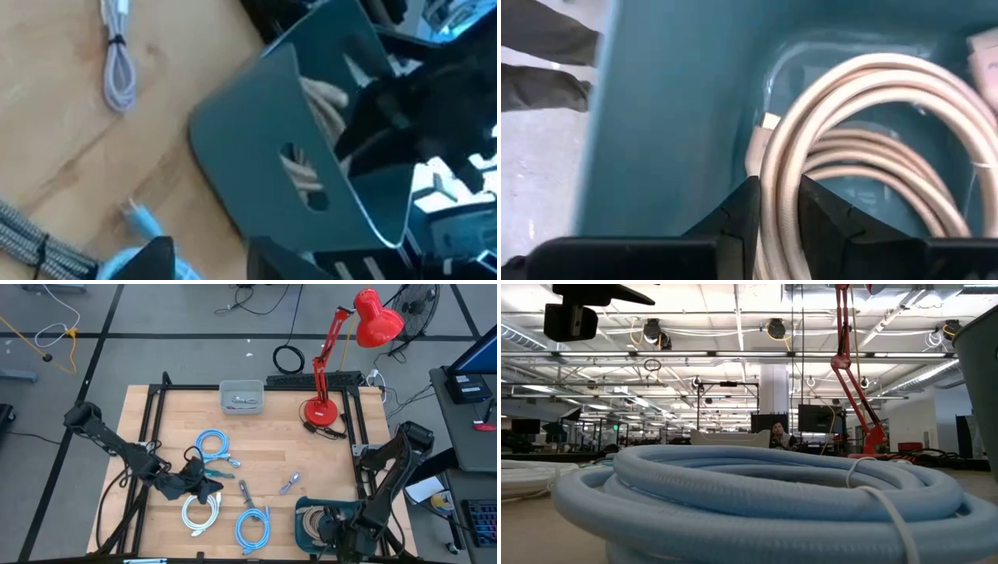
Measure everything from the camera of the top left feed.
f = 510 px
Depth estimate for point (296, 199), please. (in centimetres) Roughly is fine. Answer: 41 cm.
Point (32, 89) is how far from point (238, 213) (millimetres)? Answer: 206 mm.
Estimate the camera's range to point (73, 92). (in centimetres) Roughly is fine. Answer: 35 cm.
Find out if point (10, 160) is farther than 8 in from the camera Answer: Yes.
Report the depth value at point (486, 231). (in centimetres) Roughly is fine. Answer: 293 cm.
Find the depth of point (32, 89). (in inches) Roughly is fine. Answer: 12 in.
